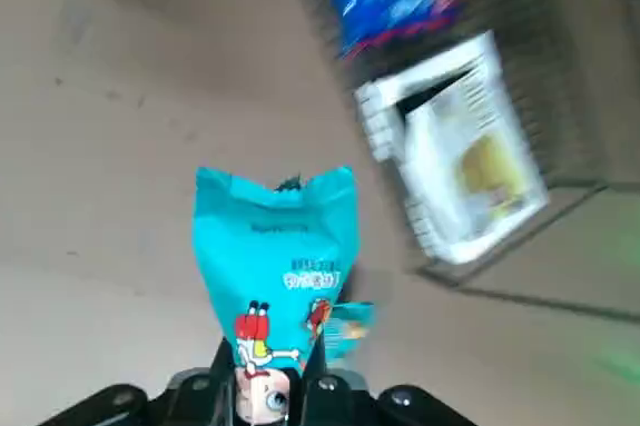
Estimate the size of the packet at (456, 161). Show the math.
Actual size: about 15.8 cm
Endpoints: (422, 62), (487, 250)
Size in the image = sqrt((487 - 422)^2 + (250 - 62)^2) = 199 px
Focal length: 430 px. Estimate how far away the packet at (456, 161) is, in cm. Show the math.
Distance from the camera = focal length * actual size / size in the image = 430 * 15.8 / 199 = 34.1 cm
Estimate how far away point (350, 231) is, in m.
0.134
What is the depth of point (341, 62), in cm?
35.6
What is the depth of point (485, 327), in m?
0.426
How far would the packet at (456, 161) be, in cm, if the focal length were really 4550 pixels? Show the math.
Distance from the camera = focal length * actual size / size in the image = 4550 * 15.8 / 199 = 361.3 cm
